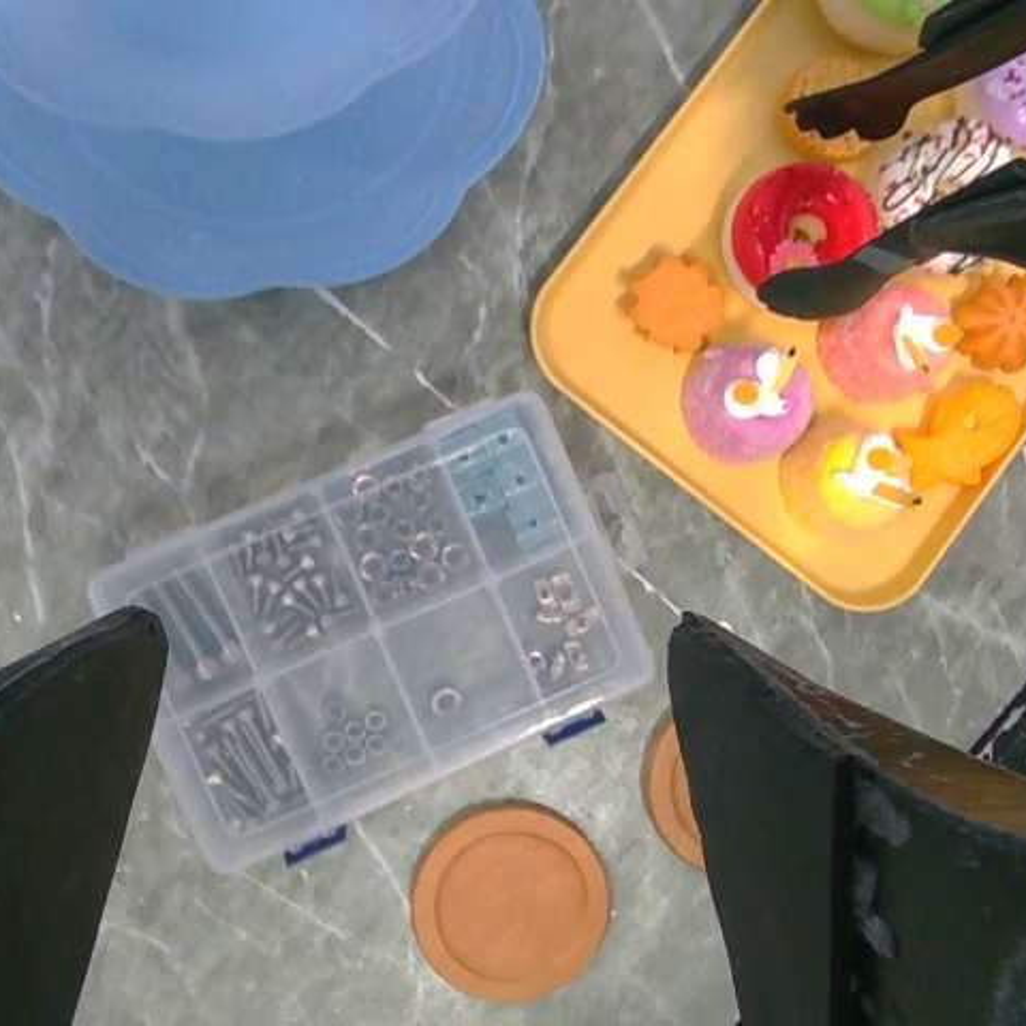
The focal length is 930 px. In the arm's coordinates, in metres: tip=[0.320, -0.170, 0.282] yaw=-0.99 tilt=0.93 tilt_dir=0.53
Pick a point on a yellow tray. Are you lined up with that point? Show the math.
Yellow tray: pixel (719, 148)
Going straight down, the gripper lands at: (396, 584)
Gap right in the image: about 0.147 m
Gap up in the image: about 0.202 m
Image right, in the arm's axes = (cos(yaw), sin(yaw)) = (cos(-0.99), sin(-0.99)) = (0.549, -0.836)
Image up, in the arm's axes = (-sin(yaw), cos(yaw)) = (0.836, 0.549)
Move = gap right * image right + gap up * image up = 0.147 * (0.549, -0.836) + 0.202 * (0.836, 0.549) = (0.250, -0.012) m
Goal = tip + move = (0.320, -0.170) + (0.250, -0.012) = (0.570, -0.182) m
Distance to move = sqrt(0.250^2 + (-0.012)^2) = 0.250 m
Lined up (within 0.02 m)? 0.250 >= 0.02, so no
